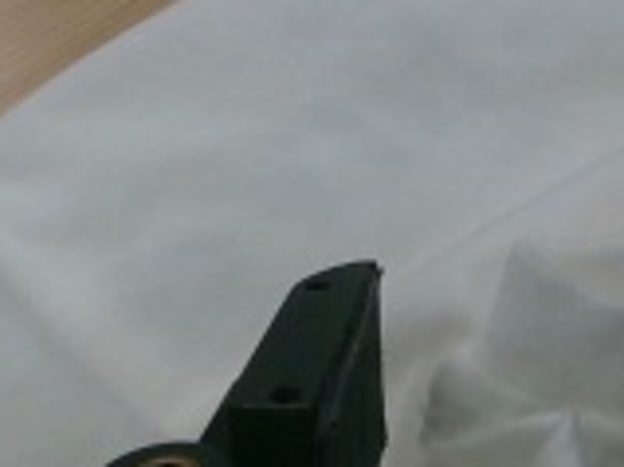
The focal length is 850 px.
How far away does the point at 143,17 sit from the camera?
0.196 metres

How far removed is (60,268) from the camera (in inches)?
6.27

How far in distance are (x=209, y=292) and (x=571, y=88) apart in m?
0.080

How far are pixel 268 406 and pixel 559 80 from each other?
11.7 cm

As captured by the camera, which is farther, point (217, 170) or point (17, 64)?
point (17, 64)

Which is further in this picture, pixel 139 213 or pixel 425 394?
pixel 139 213

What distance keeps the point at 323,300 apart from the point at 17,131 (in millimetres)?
106

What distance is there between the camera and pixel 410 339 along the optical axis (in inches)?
4.97

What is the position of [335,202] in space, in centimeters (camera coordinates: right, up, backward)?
(0.5, 0.6, -15.8)

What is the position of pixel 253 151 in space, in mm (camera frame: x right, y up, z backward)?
(-10, 16, -169)

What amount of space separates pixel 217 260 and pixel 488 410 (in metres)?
0.061

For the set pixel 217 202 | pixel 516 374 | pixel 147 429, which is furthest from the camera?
pixel 217 202

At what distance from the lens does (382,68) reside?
0.176 m

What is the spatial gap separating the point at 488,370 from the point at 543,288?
0.049 ft

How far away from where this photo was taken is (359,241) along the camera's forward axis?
0.152m

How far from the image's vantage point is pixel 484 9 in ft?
0.598

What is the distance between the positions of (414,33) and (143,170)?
0.203 ft

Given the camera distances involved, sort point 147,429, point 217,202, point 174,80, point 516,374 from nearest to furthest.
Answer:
point 516,374 < point 147,429 < point 217,202 < point 174,80

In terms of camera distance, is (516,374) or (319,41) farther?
(319,41)

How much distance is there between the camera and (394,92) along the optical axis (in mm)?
172

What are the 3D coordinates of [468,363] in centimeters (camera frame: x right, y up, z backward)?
(2.2, -1.8, -11.9)

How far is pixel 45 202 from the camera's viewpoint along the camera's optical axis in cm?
16.9

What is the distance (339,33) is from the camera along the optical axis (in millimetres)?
184
